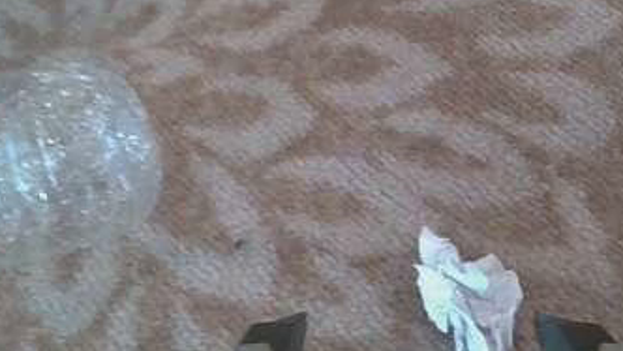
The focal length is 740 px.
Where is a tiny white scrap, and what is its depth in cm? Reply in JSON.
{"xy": [468, 303], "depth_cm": 22.9}
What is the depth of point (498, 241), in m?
0.253
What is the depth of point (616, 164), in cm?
26.2
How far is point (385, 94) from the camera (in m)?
0.285
